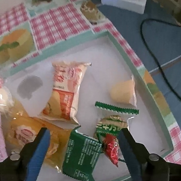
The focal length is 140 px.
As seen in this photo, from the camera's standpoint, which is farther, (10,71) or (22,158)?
(10,71)

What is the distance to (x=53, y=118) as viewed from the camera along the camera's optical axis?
196 millimetres

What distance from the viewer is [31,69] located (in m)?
0.245

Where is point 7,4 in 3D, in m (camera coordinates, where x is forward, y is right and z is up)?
(0.320, -0.260, 0.279)

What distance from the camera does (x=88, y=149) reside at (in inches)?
6.00

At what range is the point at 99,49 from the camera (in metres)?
0.252

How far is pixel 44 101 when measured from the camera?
0.743 ft

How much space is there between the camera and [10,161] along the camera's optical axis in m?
0.064

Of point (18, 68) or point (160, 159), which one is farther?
point (18, 68)

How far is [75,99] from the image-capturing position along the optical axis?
191 millimetres

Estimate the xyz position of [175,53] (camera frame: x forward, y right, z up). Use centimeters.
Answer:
(24.7, 18.1, 8.0)

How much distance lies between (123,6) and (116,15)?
39mm

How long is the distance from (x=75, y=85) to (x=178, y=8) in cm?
39.9

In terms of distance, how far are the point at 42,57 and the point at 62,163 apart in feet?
0.590

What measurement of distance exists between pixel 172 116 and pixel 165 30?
0.200 meters

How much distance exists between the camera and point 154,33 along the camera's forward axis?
0.268m

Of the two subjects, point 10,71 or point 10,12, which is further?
point 10,12
